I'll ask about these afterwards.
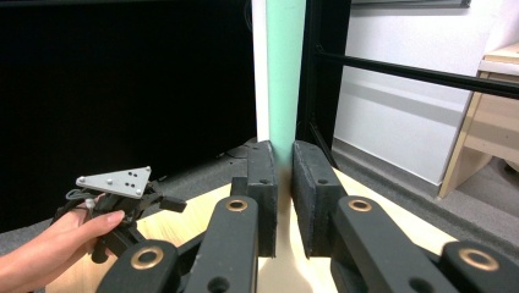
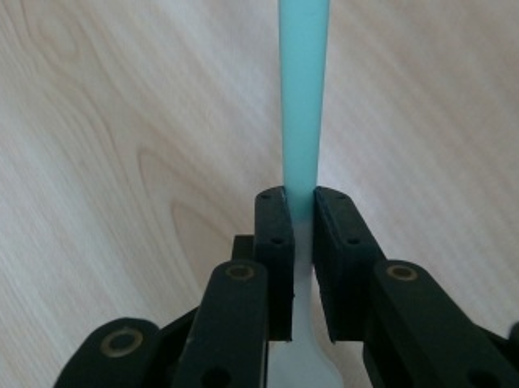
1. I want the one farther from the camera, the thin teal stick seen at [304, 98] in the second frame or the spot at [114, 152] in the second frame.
the spot at [114, 152] in the second frame
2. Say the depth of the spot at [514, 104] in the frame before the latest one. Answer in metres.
About 1.15 m from the camera.
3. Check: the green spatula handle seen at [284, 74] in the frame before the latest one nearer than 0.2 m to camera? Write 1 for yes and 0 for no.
1
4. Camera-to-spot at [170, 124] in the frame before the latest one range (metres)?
Depth: 1.52 m.
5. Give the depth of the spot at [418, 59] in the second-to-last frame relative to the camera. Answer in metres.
That's 1.40 m.
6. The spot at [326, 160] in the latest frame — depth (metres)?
It's about 0.16 m away.
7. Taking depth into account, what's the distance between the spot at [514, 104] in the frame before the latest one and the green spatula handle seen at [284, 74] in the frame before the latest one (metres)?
Somewhere around 1.55 m.
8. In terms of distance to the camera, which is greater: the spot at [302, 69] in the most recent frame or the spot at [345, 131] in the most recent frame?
The spot at [345, 131] in the most recent frame.
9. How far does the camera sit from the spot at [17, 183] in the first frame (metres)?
Maybe 1.19 m.
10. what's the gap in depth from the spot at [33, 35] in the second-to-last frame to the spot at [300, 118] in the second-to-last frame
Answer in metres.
0.66 m.
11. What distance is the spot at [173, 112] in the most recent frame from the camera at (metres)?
The camera is 0.16 m from the spot at [173, 112] in the most recent frame.
